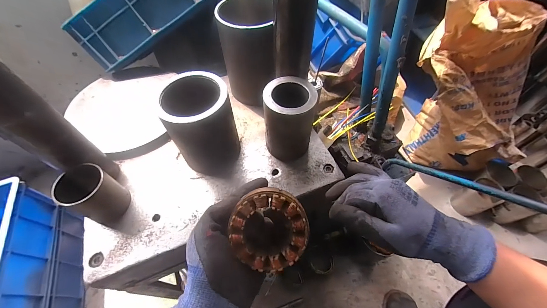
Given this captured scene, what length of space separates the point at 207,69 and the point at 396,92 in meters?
0.763

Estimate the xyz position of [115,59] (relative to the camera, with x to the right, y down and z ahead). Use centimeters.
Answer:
(-37.3, -22.4, 55.4)

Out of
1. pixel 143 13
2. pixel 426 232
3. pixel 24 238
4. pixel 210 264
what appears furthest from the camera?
pixel 24 238

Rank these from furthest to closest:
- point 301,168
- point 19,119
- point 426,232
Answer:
point 301,168, point 19,119, point 426,232

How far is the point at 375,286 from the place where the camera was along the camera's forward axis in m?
0.727

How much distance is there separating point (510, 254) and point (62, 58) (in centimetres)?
114.6

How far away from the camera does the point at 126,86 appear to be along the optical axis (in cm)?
56.4

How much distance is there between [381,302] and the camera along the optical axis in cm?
70.1

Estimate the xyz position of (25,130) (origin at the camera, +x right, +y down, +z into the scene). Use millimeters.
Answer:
(-323, -31, 305)

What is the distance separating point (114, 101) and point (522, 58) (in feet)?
3.634

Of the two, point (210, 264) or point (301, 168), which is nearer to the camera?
point (210, 264)

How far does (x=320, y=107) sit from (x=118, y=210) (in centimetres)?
52.5

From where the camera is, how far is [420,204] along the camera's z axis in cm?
26.7

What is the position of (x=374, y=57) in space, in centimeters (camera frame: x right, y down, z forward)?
(20.0, -19.2, 46.5)

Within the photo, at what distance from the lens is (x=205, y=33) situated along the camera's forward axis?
614 millimetres

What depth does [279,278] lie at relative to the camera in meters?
0.729

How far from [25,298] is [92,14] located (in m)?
0.677

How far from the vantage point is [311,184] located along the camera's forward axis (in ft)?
1.437

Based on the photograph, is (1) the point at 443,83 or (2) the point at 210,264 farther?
(1) the point at 443,83

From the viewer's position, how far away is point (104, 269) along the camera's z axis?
36.4 cm

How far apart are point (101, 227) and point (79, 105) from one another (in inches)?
12.40

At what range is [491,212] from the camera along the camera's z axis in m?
0.805

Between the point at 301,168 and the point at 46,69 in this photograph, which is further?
the point at 46,69
